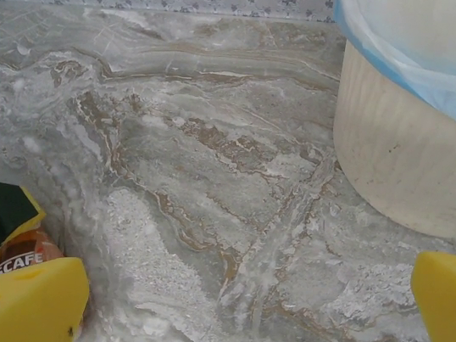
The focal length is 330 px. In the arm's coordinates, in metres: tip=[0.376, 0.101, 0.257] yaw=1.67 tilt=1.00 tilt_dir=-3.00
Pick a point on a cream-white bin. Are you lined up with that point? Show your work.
Cream-white bin: at (414, 162)
Where the gripper would land if lowered straight down: (268, 326)
Gap right in the picture ~ 0.105 m
Gap up in the picture ~ 0.085 m
Picture right, in the arm's axes = (cos(yaw), sin(yaw)) = (cos(1.67), sin(1.67)) = (-0.099, 0.995)
Picture up, in the arm's axes = (-sin(yaw), cos(yaw)) = (-0.995, -0.099)
Move = gap right * picture right + gap up * picture up = 0.105 * (-0.099, 0.995) + 0.085 * (-0.995, -0.099) = (-0.095, 0.096) m
Target = tip + move = (0.376, 0.101) + (-0.095, 0.096) = (0.281, 0.197) m
Distance to move = sqrt((-0.095)**2 + 0.096**2) = 0.135 m
Lined up (within 0.02 m)? 0.135 >= 0.02, so no
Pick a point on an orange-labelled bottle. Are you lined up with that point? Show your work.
Orange-labelled bottle: at (16, 258)
Where the gripper would land if lowered straight down: (268, 326)
Gap right in the picture ~ -0.218 m
Gap up in the picture ~ 0.053 m
Picture right, in the arm's axes = (cos(yaw), sin(yaw)) = (cos(1.67), sin(1.67)) = (-0.099, 0.995)
Picture up, in the arm's axes = (-sin(yaw), cos(yaw)) = (-0.995, -0.099)
Move = gap right * picture right + gap up * picture up = -0.218 * (-0.099, 0.995) + 0.053 * (-0.995, -0.099) = (-0.031, -0.222) m
Target = tip + move = (0.376, 0.101) + (-0.031, -0.222) = (0.345, -0.121) m
Distance to move = sqrt((-0.031)**2 + (-0.222)**2) = 0.224 m
Lined up (within 0.02 m)? 0.224 >= 0.02, so no
